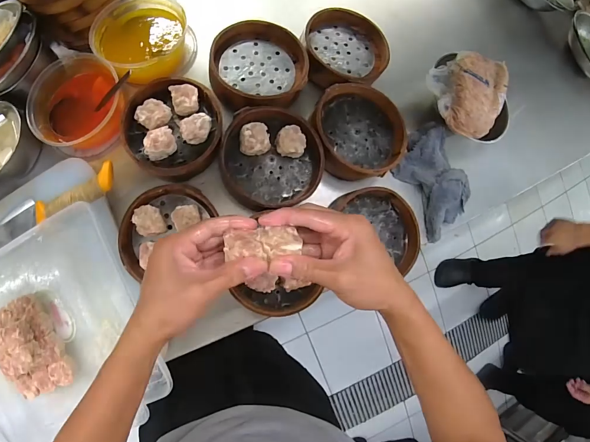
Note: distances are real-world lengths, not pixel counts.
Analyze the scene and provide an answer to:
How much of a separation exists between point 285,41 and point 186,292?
16.39 inches

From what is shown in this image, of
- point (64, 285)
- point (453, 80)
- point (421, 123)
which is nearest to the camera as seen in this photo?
point (64, 285)

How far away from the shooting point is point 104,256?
0.458 m

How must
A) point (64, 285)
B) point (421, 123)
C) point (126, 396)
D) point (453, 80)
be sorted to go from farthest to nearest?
point (421, 123)
point (453, 80)
point (64, 285)
point (126, 396)

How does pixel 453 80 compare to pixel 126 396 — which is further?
pixel 453 80

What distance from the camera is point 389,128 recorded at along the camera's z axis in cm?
57.0

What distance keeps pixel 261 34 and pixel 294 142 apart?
0.203m

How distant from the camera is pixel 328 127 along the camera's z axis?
1.778ft

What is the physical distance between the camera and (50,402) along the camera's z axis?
0.402 meters

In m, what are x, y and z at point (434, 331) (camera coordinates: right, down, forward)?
(0.143, 0.104, 0.334)

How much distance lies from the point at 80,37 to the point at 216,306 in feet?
1.665

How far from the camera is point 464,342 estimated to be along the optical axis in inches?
59.38

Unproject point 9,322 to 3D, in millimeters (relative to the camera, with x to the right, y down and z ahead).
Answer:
(-404, 132, 385)

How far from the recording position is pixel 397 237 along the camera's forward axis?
1.798 ft

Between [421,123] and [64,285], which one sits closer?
[64,285]

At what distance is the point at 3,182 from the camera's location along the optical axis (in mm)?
464

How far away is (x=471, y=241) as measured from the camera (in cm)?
154.5

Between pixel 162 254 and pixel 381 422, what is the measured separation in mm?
1457

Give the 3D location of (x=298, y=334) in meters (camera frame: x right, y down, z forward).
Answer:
(0.018, 0.434, 1.353)

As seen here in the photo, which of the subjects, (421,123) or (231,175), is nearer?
(231,175)

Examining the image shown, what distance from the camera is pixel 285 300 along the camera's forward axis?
504 mm

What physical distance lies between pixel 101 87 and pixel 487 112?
61.3cm

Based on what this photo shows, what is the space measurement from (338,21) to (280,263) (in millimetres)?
463
